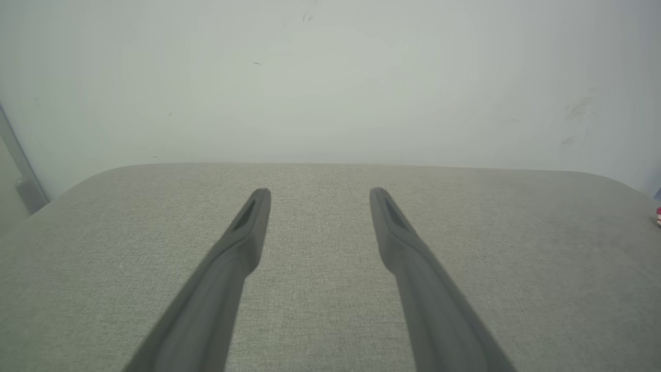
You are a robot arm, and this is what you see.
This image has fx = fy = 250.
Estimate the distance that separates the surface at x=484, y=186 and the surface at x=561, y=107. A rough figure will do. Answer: 464 millimeters
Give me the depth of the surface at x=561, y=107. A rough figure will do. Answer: 651 millimeters
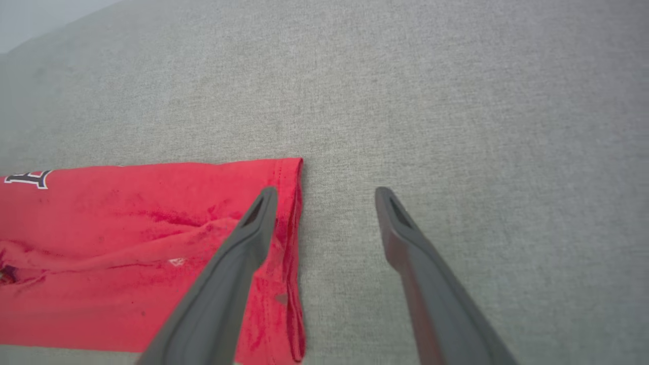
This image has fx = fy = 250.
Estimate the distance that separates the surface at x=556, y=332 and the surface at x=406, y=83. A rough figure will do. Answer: 174 millimeters
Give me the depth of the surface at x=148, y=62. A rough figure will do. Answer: 260 millimeters
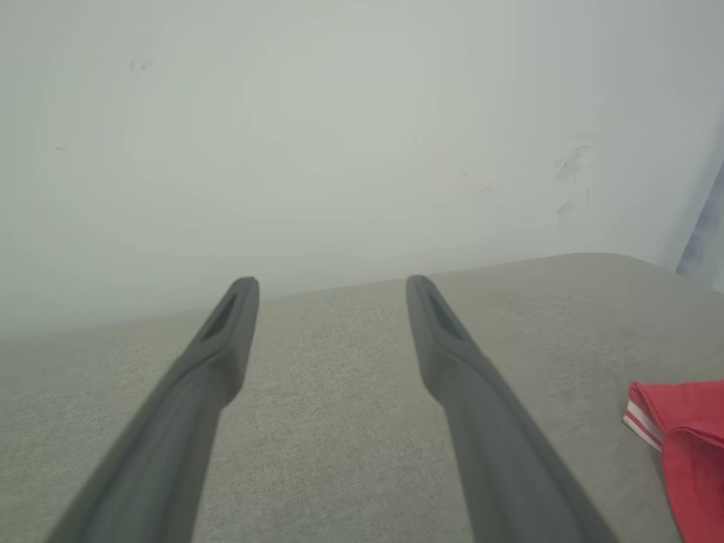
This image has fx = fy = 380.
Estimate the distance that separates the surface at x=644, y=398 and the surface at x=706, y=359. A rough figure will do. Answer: 134 millimeters
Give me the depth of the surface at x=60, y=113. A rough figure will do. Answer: 418 millimeters
